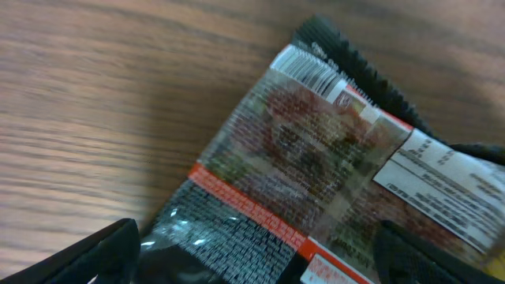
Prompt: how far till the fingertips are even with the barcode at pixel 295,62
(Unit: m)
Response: It's 0.038 metres.

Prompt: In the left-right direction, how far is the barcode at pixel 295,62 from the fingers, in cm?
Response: 1.8 centimetres to the right, roughly.

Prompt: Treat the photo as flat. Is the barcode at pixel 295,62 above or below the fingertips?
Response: The barcode at pixel 295,62 appears above the fingertips in the photo.

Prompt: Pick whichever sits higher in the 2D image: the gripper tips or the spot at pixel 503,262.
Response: In the 2D image, the gripper tips appear higher than the spot at pixel 503,262.

